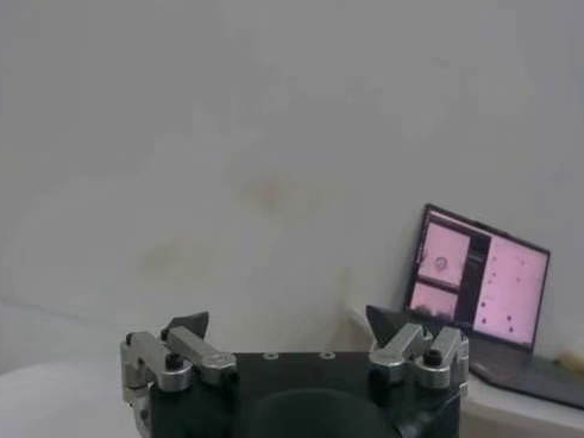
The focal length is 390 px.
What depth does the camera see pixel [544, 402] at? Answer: Close to 0.56 m.
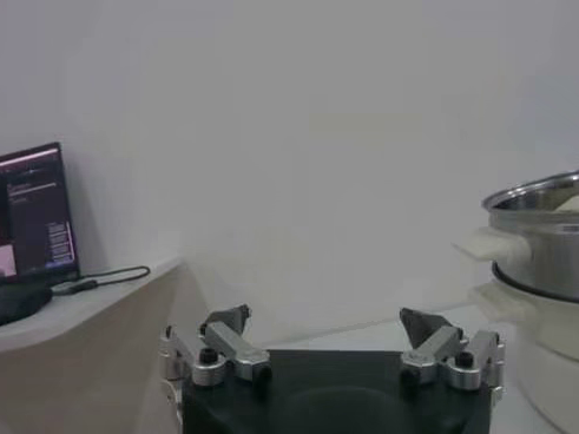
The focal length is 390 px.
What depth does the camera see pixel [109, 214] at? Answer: Close to 0.77 m.
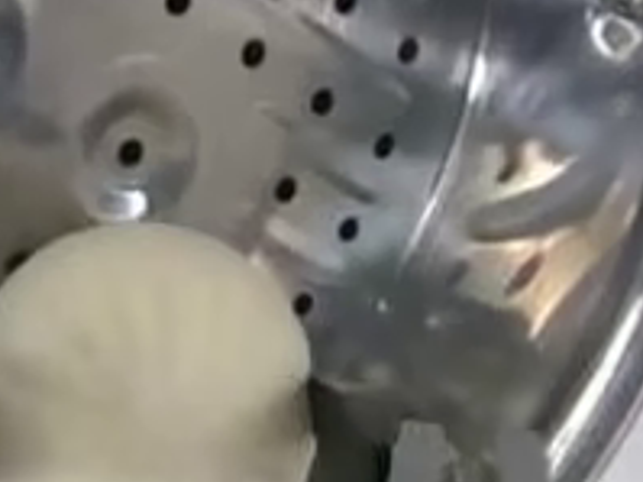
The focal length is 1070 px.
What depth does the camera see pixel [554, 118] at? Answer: Close to 0.27 m.
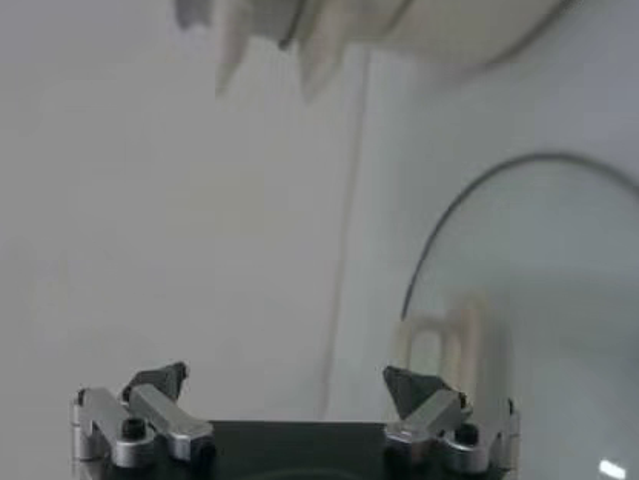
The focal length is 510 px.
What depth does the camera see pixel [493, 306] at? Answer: Close to 0.34 m.
